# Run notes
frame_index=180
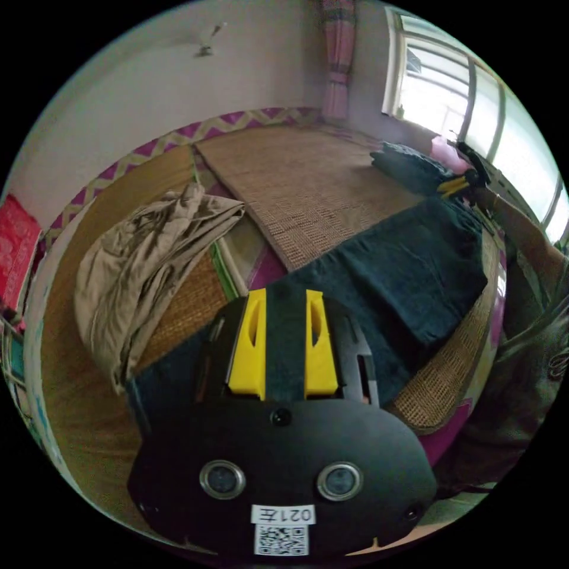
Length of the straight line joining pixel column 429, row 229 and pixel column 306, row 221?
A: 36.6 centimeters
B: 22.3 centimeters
A
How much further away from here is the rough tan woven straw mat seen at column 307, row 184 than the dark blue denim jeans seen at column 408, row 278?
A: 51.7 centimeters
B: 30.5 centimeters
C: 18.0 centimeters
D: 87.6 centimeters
C
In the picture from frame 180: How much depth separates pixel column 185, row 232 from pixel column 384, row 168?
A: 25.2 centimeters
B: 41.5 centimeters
A
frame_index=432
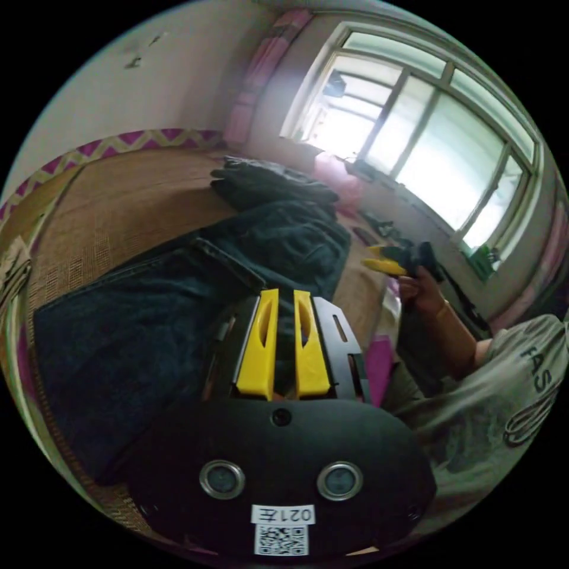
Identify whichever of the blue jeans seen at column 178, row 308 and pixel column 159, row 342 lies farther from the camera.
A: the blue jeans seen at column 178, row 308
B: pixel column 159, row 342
A
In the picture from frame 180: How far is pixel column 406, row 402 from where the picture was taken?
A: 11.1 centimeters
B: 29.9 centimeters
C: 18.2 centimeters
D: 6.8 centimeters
C
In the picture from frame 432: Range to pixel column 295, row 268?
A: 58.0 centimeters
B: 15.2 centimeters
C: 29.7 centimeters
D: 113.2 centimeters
C
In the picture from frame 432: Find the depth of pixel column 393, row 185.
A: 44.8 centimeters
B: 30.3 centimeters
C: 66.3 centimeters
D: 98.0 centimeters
D
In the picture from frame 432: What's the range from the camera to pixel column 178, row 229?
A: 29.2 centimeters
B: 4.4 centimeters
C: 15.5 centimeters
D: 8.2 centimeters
A
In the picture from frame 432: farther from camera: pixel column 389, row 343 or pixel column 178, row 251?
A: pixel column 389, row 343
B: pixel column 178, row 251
A
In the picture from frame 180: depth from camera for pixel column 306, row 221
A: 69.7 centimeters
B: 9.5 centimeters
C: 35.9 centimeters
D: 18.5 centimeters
C
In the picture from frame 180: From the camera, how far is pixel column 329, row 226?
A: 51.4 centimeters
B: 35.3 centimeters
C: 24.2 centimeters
B
